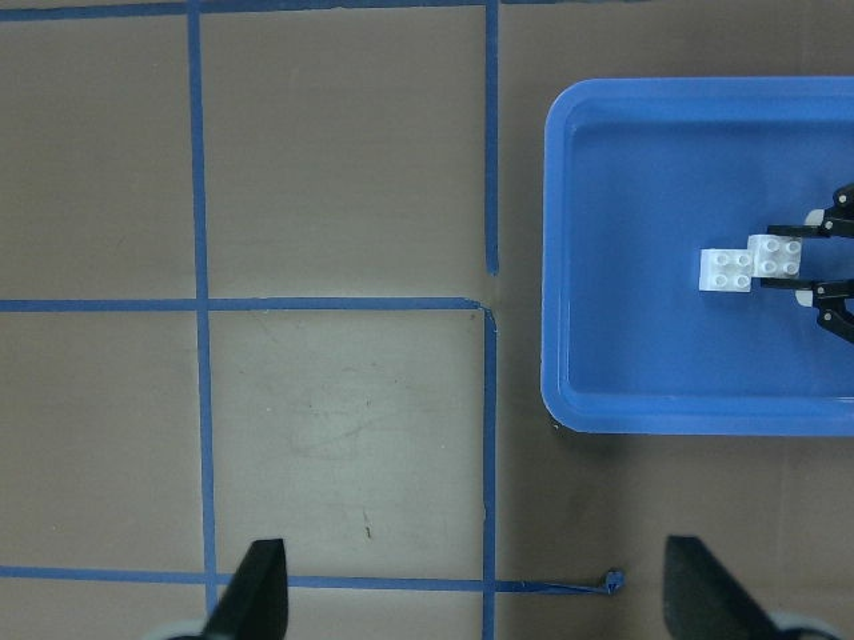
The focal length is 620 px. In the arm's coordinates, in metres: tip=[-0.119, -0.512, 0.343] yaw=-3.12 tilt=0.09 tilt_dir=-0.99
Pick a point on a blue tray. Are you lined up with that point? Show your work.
Blue tray: at (671, 167)
Spot straight below the gripper: (470, 376)
Offset right in the picture ≈ 0.161 m
Offset up in the picture ≈ 0.166 m
Picture right, in the arm's axes = (cos(yaw), sin(yaw)) = (cos(-3.12), sin(-3.12)) = (-1.000, -0.022)
Picture up, in the arm's axes = (-sin(yaw), cos(yaw)) = (0.022, -1.000)
Move = offset right · picture right + offset up · picture up = 0.161 · (-1.000, -0.022) + 0.166 · (0.022, -1.000) = (-0.157, -0.170) m
Target = tip + move = (-0.119, -0.512) + (-0.157, -0.170) = (-0.276, -0.682) m
Distance to move = √((-0.157)² + (-0.170)²) = 0.231 m
Lined up (within 0.02 m)? 0.231 ≥ 0.02, so no
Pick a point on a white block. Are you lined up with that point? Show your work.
White block: at (725, 267)
Spot straight below the gripper: (470, 376)
Offset right in the picture ≈ 0.195 m
Offset up in the picture ≈ 0.085 m
Picture right, in the arm's axes = (cos(yaw), sin(yaw)) = (cos(-3.12), sin(-3.12)) = (-1.000, -0.022)
Picture up, in the arm's axes = (-sin(yaw), cos(yaw)) = (0.022, -1.000)
Move = offset right · picture right + offset up · picture up = 0.195 · (-1.000, -0.022) + 0.085 · (0.022, -1.000) = (-0.193, -0.089) m
Target = tip + move = (-0.119, -0.512) + (-0.193, -0.089) = (-0.312, -0.601) m
Distance to move = √((-0.193)² + (-0.089)²) = 0.213 m
Lined up (within 0.02 m)? 0.213 ≥ 0.02, so no
